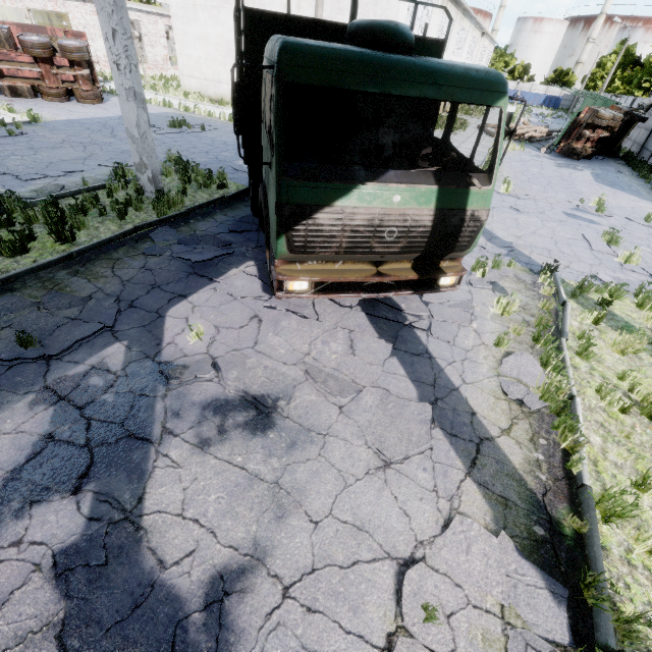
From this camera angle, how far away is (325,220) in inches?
154

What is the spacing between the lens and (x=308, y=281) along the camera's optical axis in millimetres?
4453

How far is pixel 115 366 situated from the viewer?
451cm

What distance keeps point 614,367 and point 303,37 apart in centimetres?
745

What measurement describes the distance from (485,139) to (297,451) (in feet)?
96.1

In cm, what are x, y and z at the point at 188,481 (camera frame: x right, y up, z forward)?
(-145, -164, 345)

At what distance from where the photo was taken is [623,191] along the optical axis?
642 inches

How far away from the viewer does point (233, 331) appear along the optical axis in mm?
5309

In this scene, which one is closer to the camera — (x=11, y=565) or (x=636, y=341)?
(x=11, y=565)

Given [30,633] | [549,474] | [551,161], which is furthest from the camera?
[551,161]

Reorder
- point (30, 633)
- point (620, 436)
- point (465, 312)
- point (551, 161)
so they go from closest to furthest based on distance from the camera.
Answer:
point (30, 633)
point (620, 436)
point (465, 312)
point (551, 161)

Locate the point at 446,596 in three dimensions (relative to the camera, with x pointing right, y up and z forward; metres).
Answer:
(1.07, -2.40, 2.89)

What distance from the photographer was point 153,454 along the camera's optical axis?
3.62m

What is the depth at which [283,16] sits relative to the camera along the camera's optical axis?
480cm

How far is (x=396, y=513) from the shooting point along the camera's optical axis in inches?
135

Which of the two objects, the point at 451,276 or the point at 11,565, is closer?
the point at 11,565

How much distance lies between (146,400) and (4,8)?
4580 centimetres

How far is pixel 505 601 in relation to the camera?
294 cm

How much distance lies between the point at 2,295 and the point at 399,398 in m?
6.60

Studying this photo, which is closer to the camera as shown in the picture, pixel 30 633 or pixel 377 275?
pixel 30 633

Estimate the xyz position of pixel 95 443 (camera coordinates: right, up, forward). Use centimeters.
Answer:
(-258, -132, 365)

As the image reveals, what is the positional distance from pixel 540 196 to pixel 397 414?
14199mm

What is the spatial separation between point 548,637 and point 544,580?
1.34 ft
